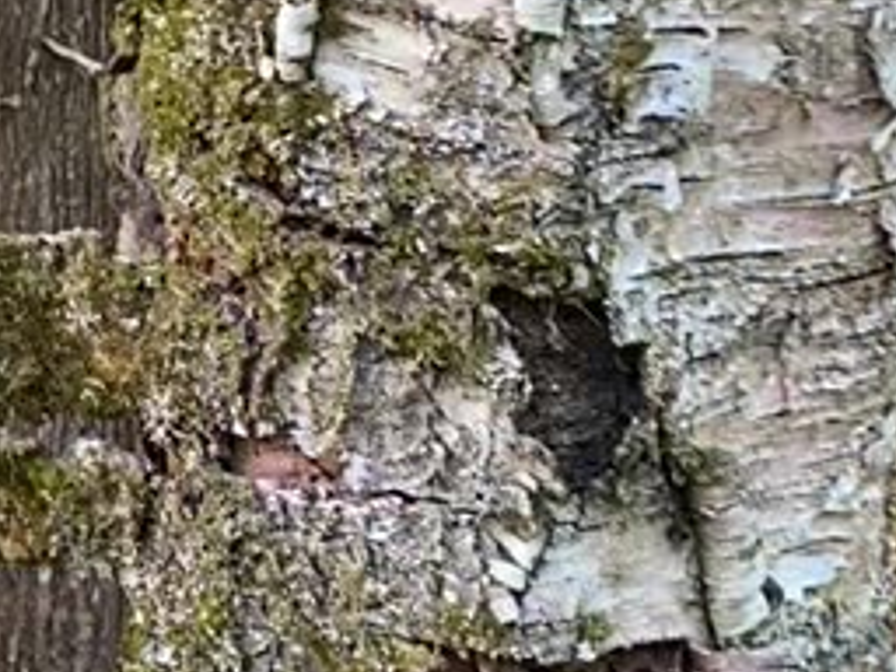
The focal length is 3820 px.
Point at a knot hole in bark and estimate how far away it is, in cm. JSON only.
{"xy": [572, 383], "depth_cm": 186.1}
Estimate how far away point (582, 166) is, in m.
1.83
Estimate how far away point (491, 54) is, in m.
1.83
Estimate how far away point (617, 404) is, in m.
1.86
